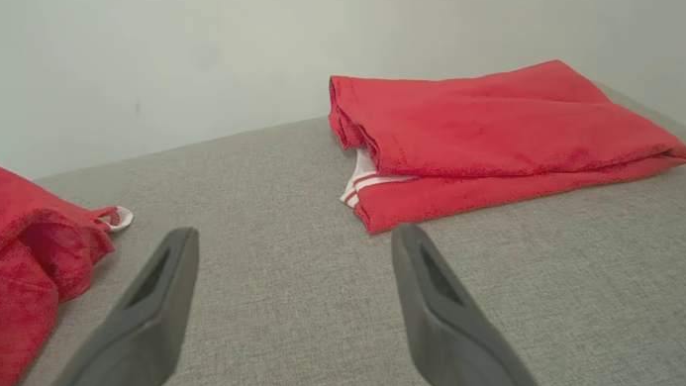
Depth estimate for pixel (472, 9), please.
The camera is 62.4 centimeters from pixel (472, 9).
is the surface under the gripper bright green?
No, the surface is grey.
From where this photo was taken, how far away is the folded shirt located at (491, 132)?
I'd say 33.2 centimeters.
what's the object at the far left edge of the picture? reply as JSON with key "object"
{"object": "crumpled red cloth with a bit of white trim"}
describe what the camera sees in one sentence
Two gripper fingers point over a grey fabric-like surface with a folded red garment at the upper right, a crumpled red cloth at the left edge, and a pale wall behind.
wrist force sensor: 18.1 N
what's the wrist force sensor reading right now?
The wrist force sensor reads 18.1 N.
